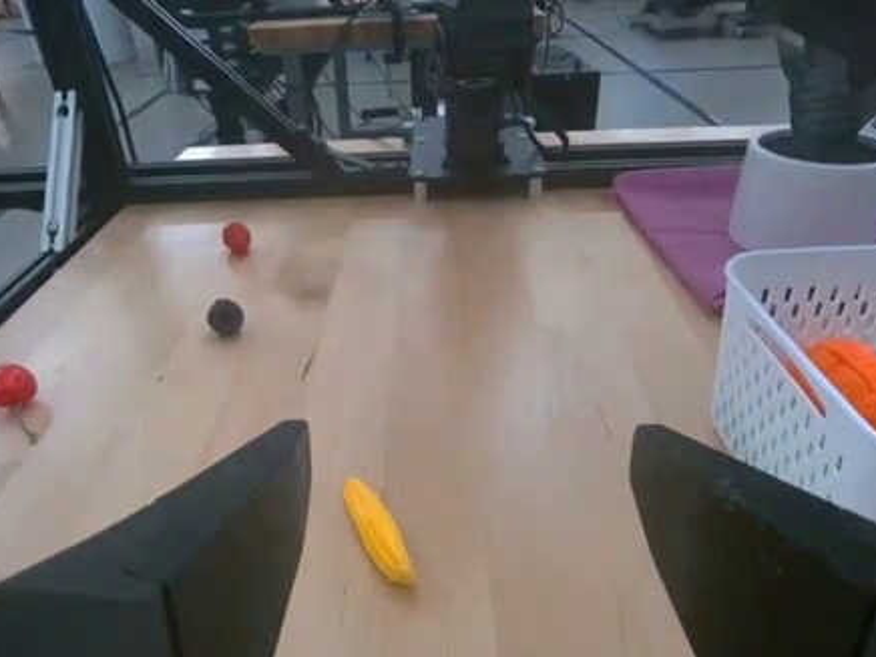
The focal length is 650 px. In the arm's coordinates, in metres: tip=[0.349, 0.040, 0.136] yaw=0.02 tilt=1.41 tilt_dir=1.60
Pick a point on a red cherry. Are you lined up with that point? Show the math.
Red cherry: pixel (13, 382)
Where the gripper would land if lowered vertically: below the image
Offset right in the image ≈ -0.242 m
Offset up in the image ≈ 0.228 m
Image right, in the arm's axes = (cos(yaw), sin(yaw)) = (cos(0.02), sin(0.02)) = (1.000, 0.020)
Image up, in the arm's axes = (-sin(yaw), cos(yaw)) = (-0.020, 1.000)
Move = offset right × image right + offset up × image up = -0.242 × (1.000, 0.020) + 0.228 × (-0.020, 1.000) = (-0.247, 0.223) m
New position = tip + move = (0.349, 0.040) + (-0.247, 0.223) = (0.102, 0.263) m
Length of the move = √((-0.247)² + 0.223²) = 0.333 m
Lined up (within 0.02 m)? 0.333 ≥ 0.02, so no
